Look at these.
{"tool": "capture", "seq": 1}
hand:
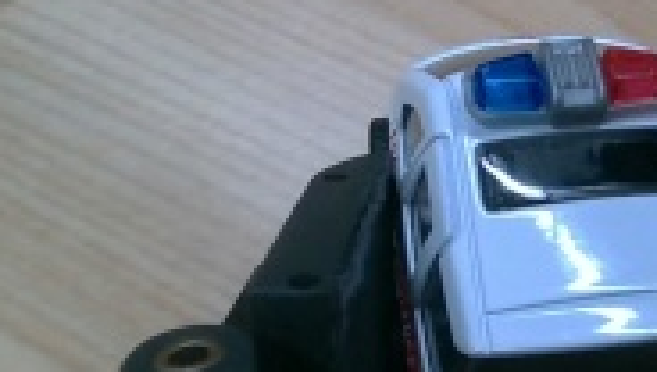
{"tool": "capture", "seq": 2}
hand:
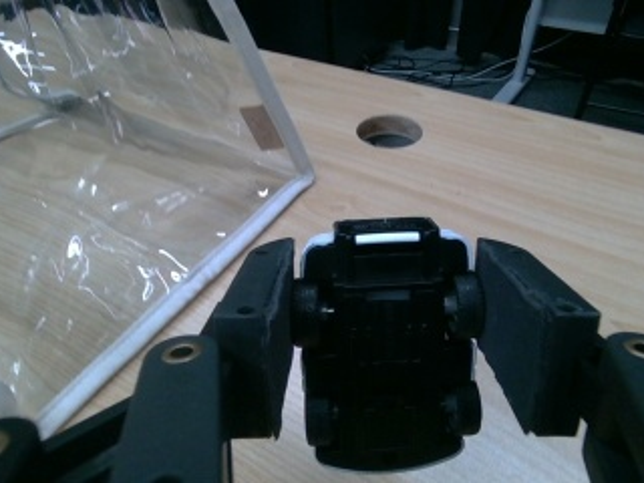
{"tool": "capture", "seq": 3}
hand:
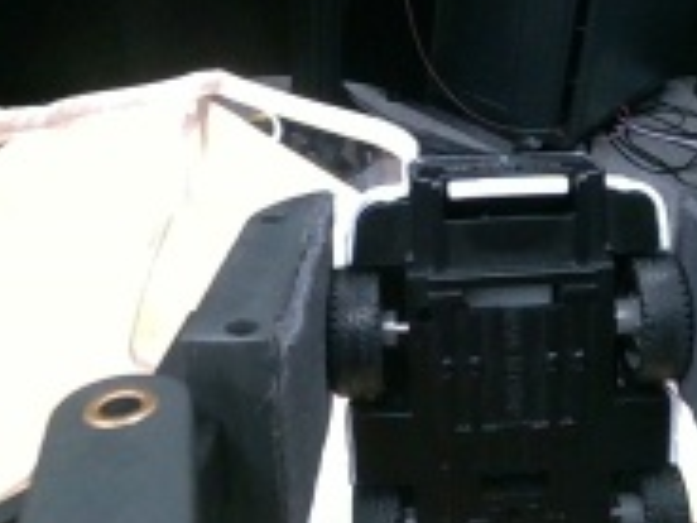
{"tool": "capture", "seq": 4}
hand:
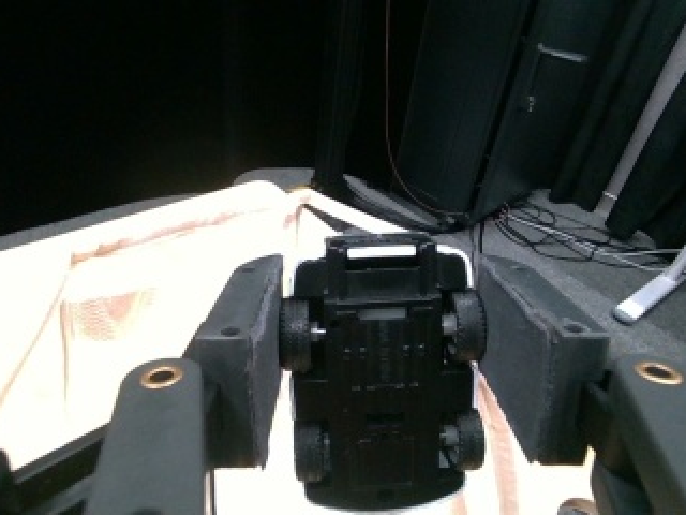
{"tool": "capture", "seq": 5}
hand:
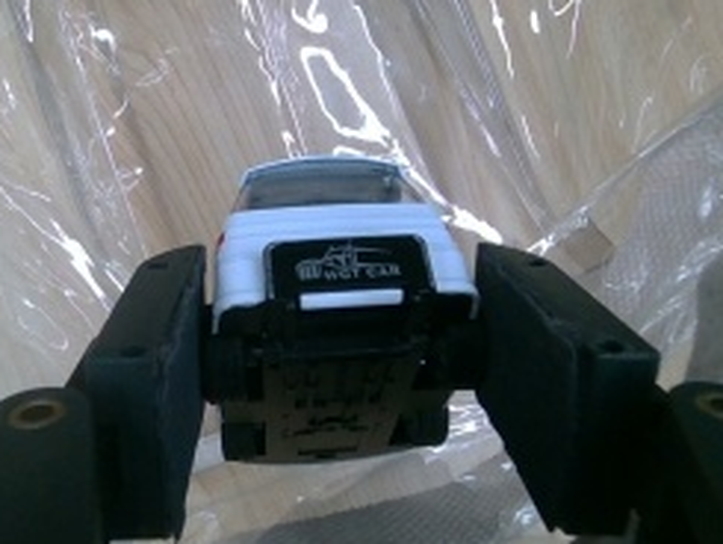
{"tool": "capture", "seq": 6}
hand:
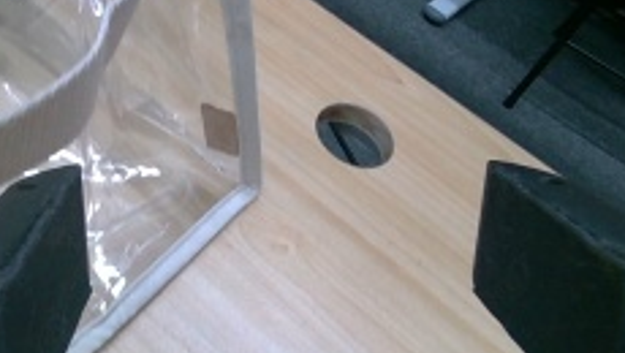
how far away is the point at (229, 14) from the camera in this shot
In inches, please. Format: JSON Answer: {"result_in": 8.7}
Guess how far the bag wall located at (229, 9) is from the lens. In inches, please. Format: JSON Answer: {"result_in": 8.6}
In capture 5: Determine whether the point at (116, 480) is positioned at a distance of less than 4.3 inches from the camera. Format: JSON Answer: {"result": true}
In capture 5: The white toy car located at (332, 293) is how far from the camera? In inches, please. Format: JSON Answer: {"result_in": 3.6}
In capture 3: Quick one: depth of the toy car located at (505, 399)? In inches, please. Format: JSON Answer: {"result_in": 3.7}
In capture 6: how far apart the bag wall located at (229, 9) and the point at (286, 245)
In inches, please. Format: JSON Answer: {"result_in": 5.0}
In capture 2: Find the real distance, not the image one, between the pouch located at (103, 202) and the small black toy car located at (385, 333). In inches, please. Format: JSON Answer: {"result_in": 9.7}
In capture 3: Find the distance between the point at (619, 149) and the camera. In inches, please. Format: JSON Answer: {"result_in": 70.7}
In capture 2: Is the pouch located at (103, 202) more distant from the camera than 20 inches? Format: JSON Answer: {"result": false}
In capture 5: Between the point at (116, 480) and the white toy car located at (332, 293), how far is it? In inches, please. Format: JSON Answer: {"result_in": 1.5}
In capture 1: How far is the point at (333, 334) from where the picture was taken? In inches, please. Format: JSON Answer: {"result_in": 2.7}
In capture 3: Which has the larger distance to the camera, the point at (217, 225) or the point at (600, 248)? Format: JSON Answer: {"result": "point at (217, 225)"}
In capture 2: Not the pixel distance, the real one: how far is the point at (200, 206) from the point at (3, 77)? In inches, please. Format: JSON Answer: {"result_in": 7.9}
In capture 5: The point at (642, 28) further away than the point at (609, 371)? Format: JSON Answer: {"result": true}
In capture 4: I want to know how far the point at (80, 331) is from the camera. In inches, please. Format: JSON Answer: {"result_in": 8.7}
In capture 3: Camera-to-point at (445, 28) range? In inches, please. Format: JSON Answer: {"result_in": 64.6}
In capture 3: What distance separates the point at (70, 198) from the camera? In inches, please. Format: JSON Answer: {"result_in": 13.8}
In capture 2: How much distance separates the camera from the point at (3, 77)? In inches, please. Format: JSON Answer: {"result_in": 13.2}
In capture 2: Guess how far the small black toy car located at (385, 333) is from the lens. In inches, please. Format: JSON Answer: {"result_in": 3.7}
